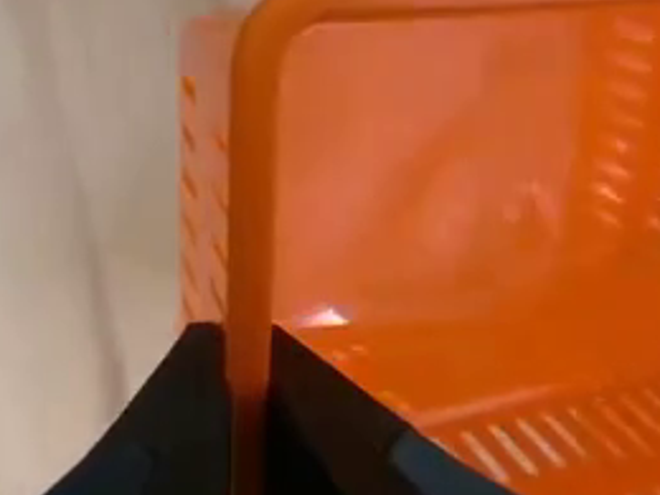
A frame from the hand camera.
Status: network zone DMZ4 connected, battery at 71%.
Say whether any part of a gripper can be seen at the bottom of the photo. Yes, dark gripper fingers can be seen at the bottom.
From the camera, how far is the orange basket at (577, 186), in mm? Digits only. 235
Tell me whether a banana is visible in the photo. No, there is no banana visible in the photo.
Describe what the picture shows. A close-up, slightly blurry view shows an orange plastic basket with slotted sides on a pale surface, with dark gripper fingers at its rim.
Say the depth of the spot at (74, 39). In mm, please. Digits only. 335
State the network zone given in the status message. The network zone is DMZ4.
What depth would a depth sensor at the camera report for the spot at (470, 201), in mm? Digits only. 225
